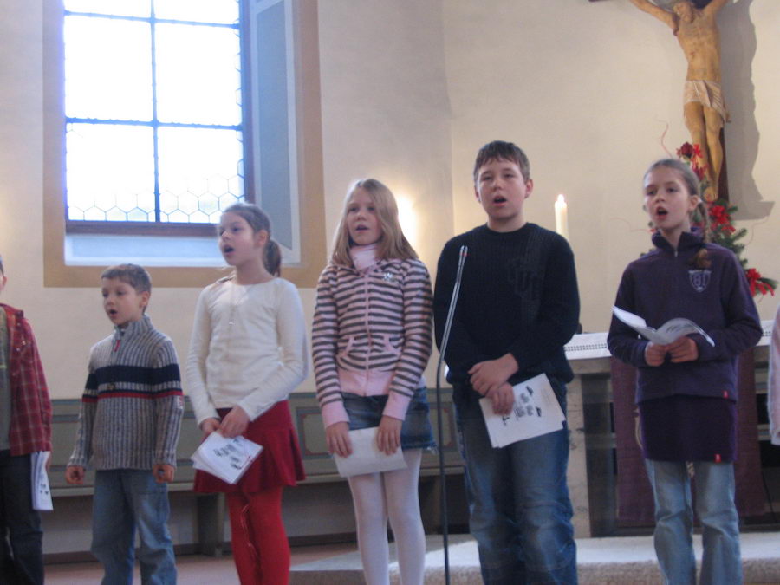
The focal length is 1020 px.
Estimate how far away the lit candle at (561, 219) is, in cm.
462.9
